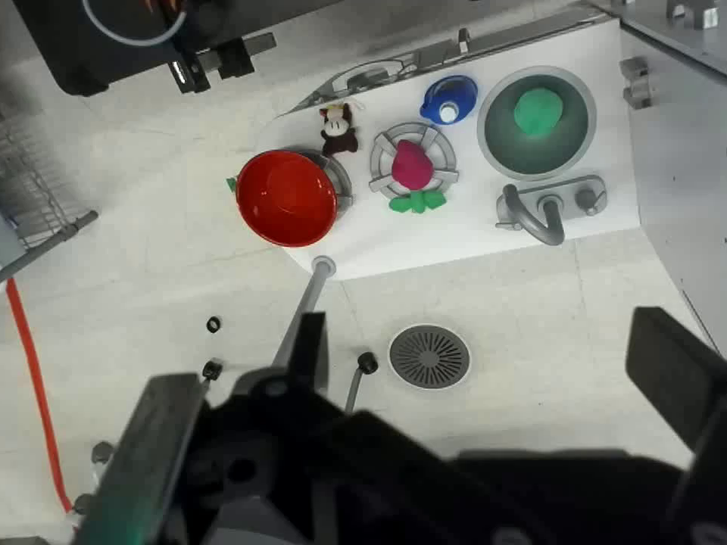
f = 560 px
1. Compare the depth of the round grey sink basin located at <489, 140> and the point at <694, 156>. Which is farther?
(A) the round grey sink basin located at <489, 140>
(B) the point at <694, 156>
A
2. Compare the depth of the point at <170, 353> and the point at <550, 223>. Which is farther?
(A) the point at <170, 353>
(B) the point at <550, 223>
A
3. Compare the depth of the point at <416, 100> and the point at <26, 446>. Which is farther?
(A) the point at <416, 100>
(B) the point at <26, 446>
B
4. Compare the depth of the point at <581, 371> and the point at <449, 65>. Which is farther?
(A) the point at <581, 371>
(B) the point at <449, 65>
A
5. If I drew a straight line from the point at <449, 65> to the round grey sink basin located at <489, 140>, how long would it be?
(A) 12.2 centimeters
(B) 8.2 centimeters
A
6. Tell me the distance between the point at <170, 353> and the point at <581, 371>.
(A) 261.8 centimeters
(B) 93.5 centimeters
(C) 131.7 centimeters
(D) 185.7 centimeters
C
7. distance the point at <694, 156> and the point at <26, 446>
(A) 405.4 centimeters
(B) 265.8 centimeters
B
